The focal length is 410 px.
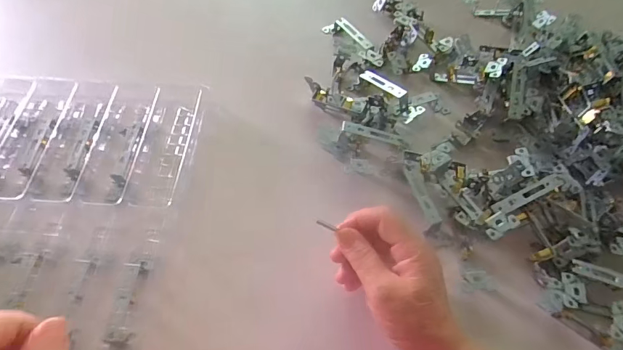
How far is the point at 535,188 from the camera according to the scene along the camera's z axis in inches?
15.61

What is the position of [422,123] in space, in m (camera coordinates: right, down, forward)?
(0.132, -0.061, 0.483)

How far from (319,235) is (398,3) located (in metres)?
0.356

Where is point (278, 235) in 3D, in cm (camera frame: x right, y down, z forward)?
(-3.4, 6.2, 41.8)

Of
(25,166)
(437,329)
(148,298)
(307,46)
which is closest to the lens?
(437,329)

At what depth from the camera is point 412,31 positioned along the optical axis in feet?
1.743

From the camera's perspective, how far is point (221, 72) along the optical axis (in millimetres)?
565

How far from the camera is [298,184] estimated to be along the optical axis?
45.5cm

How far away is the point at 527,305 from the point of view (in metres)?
0.368

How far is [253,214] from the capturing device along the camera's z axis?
437 millimetres

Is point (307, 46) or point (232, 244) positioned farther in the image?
point (307, 46)

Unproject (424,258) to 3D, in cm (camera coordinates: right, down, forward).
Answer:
(9.1, 6.7, 32.7)

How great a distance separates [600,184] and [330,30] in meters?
0.371

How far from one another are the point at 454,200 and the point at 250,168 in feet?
0.753

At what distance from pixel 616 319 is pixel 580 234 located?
0.075m

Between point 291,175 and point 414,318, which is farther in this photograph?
point 291,175

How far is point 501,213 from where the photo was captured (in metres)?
0.377

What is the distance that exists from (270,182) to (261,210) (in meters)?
0.039

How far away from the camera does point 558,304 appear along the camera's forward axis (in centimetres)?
35.7

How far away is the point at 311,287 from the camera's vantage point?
384mm

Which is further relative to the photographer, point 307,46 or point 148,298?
point 307,46

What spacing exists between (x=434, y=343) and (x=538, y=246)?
0.572 ft

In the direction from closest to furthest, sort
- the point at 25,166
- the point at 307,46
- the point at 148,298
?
the point at 148,298
the point at 25,166
the point at 307,46
